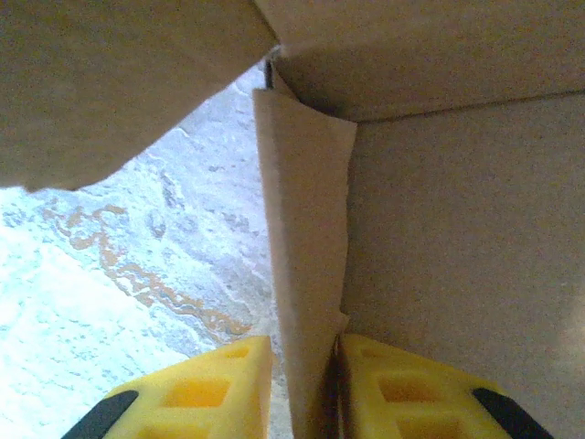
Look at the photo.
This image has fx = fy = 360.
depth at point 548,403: 8.7cm
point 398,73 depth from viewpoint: 6.7cm
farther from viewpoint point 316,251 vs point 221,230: Point 221,230
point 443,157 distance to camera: 8.5cm
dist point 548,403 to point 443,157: 6.6cm
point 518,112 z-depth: 8.1cm
